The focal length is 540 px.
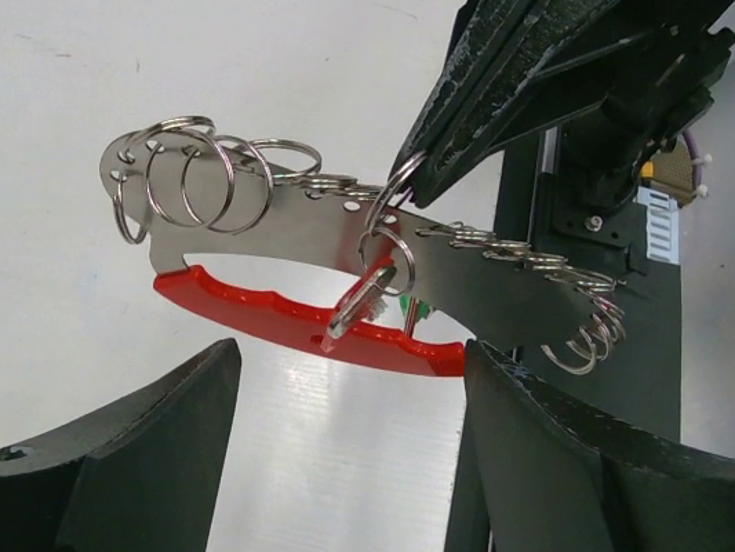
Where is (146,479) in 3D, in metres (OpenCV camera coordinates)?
(-0.035, 0.032, 0.083)

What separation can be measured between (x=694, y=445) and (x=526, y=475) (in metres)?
0.395

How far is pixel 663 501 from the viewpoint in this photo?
0.053m

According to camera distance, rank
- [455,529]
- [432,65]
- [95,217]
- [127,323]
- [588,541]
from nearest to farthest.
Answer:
[588,541] < [455,529] < [127,323] < [95,217] < [432,65]

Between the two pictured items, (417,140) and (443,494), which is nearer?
(417,140)

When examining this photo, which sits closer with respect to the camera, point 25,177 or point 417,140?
point 417,140

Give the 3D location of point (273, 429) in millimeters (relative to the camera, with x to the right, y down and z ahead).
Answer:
(-67, 110, 381)

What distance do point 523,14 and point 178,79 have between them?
435mm

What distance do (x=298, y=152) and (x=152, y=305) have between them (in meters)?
0.175

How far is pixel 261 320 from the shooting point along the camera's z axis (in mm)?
157

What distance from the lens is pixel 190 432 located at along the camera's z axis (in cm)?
10.5

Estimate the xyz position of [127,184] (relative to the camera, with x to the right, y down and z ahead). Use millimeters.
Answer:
(-60, -23, 135)

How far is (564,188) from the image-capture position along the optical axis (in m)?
0.474

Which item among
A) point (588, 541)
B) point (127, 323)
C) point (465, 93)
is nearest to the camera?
point (588, 541)

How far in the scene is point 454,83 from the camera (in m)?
0.124

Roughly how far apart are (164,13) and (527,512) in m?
0.553

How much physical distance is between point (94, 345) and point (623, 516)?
1.312 ft

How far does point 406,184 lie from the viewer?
0.131 metres

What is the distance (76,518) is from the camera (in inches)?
2.45

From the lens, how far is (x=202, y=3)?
520 mm

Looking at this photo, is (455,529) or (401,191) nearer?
(401,191)

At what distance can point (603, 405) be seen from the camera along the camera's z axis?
41.3 cm

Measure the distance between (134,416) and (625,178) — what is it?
48.2cm
